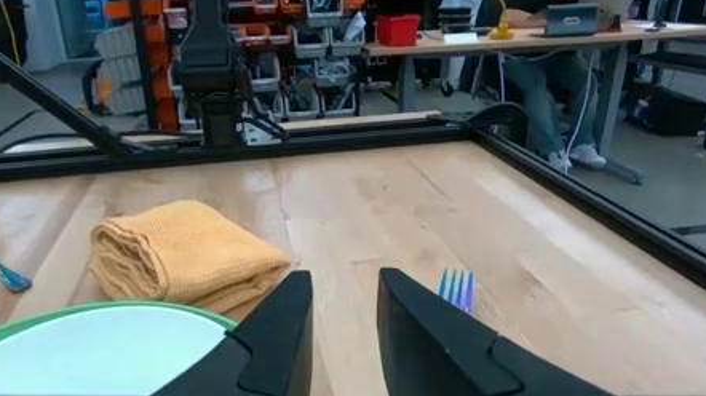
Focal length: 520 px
In this image, the depth of point (190, 217) is roughly 43.2 centimetres.
The camera is separated from point (170, 356) by 26.6 centimetres.
Point (609, 99) lies at a distance from point (547, 56) of about 43.5 centimetres.
A string stretched from point (424, 197) to point (392, 332) would measure 50.3 centimetres.
Of point (609, 99) and point (7, 71), the one nearer the lens is point (7, 71).
From the lens, point (392, 332) is about 9.2 centimetres away.
Point (547, 56) is at a depth of 297.6 centimetres.
